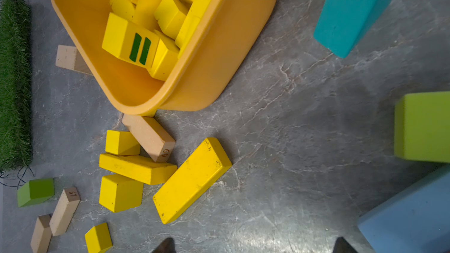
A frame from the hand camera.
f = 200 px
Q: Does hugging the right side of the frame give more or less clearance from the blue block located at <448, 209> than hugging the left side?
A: less
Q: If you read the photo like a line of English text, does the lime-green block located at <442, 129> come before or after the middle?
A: after
